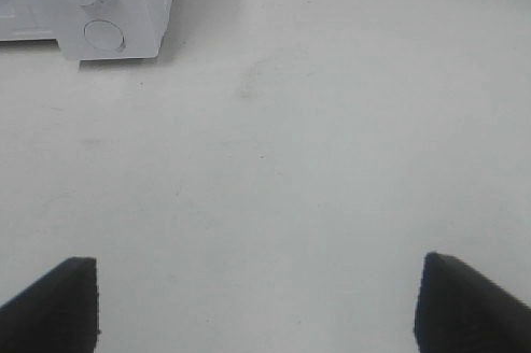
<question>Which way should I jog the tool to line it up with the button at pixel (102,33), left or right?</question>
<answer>left</answer>
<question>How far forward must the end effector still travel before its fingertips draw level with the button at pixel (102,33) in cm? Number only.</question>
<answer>40.8</answer>
